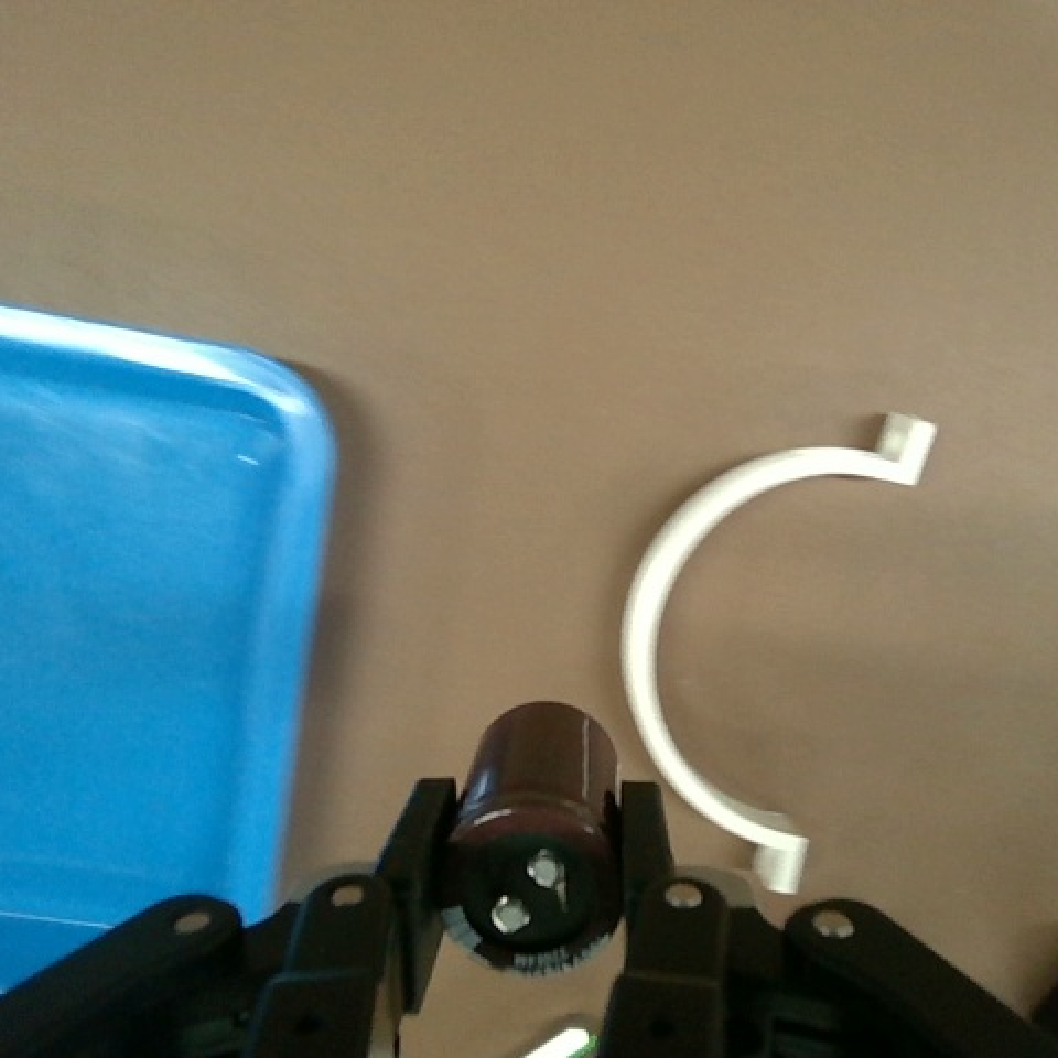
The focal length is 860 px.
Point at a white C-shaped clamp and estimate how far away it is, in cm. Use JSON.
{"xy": [898, 461], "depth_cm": 32.7}
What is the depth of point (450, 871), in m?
0.14
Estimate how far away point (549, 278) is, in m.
0.33
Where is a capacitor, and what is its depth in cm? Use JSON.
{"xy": [530, 880], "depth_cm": 13.5}
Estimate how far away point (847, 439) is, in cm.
34.6
